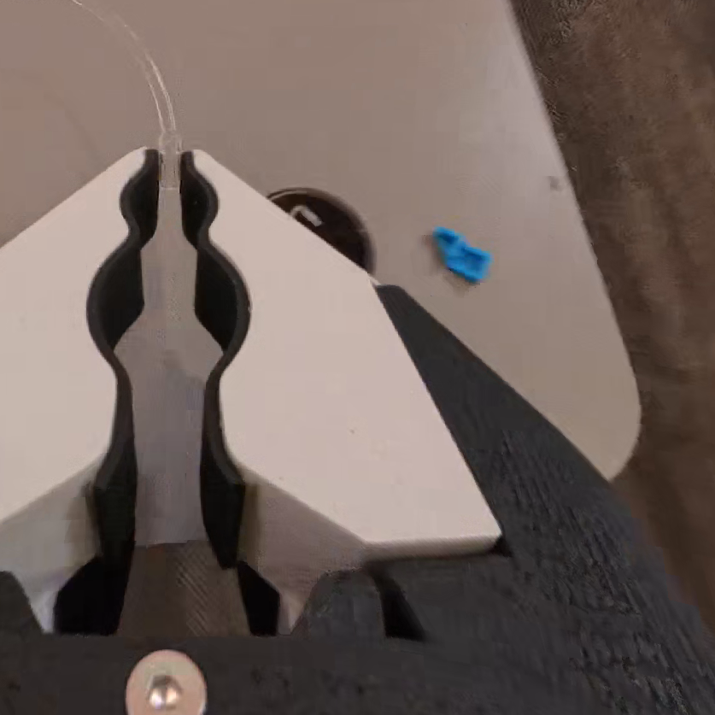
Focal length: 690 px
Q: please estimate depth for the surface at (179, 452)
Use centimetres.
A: 16 cm
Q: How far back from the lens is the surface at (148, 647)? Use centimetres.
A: 6 cm
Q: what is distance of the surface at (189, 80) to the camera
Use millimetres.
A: 173 mm
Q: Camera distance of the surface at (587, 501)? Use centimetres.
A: 8 cm
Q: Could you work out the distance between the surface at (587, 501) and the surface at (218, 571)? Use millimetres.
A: 127 mm
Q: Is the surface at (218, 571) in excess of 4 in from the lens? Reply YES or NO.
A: YES
